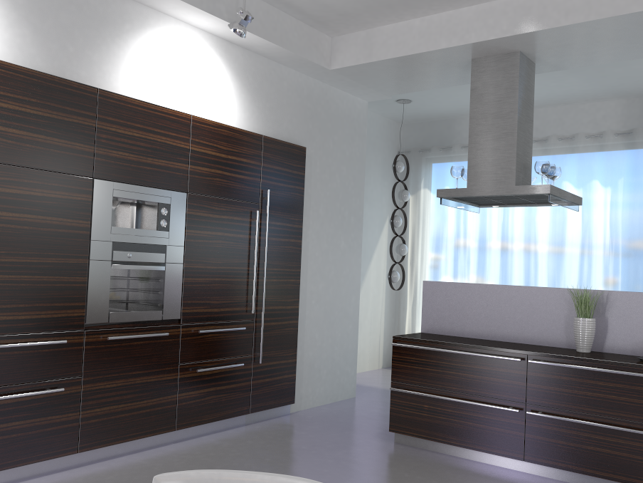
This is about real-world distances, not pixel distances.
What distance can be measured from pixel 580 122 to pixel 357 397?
4274mm

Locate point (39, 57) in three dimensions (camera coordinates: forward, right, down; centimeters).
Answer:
(397, -175, -114)

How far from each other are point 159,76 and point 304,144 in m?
1.71

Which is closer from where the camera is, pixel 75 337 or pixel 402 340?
pixel 75 337

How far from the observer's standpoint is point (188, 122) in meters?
4.83

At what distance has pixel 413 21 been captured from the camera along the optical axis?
17.5 ft

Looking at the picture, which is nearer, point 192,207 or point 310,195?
point 192,207

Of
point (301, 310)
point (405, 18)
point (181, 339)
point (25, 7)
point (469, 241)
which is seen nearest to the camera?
point (25, 7)

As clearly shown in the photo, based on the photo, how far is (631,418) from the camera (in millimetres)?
3949

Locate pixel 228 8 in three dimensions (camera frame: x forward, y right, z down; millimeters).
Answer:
(4826, -704, -1769)

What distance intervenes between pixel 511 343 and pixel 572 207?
4.67 feet

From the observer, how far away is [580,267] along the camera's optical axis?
24.4ft

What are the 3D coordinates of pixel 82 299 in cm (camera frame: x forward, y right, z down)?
(414, -156, 38)

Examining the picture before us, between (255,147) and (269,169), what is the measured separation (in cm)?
24

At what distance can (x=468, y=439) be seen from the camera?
15.1 feet

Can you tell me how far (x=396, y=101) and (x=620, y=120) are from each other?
266 centimetres

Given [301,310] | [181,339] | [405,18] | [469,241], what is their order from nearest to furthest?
[181,339]
[405,18]
[301,310]
[469,241]

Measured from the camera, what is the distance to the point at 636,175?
7118mm

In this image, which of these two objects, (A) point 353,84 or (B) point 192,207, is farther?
(A) point 353,84

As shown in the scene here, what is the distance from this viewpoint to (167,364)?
469cm

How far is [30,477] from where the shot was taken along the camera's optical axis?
3929 mm

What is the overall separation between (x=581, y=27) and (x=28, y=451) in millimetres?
4692

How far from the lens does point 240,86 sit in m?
5.35
